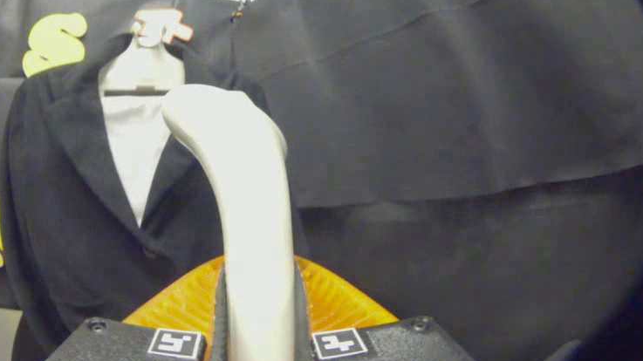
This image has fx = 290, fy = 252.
Q1. From where the camera stands, is the garment steamer at pixel column 246, row 238 or point column 301, row 141 closer?
A1. garment steamer at pixel column 246, row 238

Q2. Camera-to-black jacket at pixel column 84, row 211 range? (in metres)
A2. 0.237

Q3. What is the direct line distance between the black jacket at pixel column 84, row 211 and the garment steamer at pixel column 246, row 238? (in metres)
A3. 0.262

Q4. I'd like the distance from the camera to point column 306, row 57. (in metres)
A4. 0.626

Q5. Distance, point column 218, row 28 to point column 258, row 35? (in metres)
A5. 0.202

Q6. What is the depth value of point column 466, row 115? (in metres)
A6. 0.425

Q7. does point column 258, row 35 sit further than 0.4 meters away from the lens
Answer yes or no.
A7. yes

Q8. For point column 439, row 10 and point column 330, row 241, which is farther from the camera?
A8. point column 330, row 241

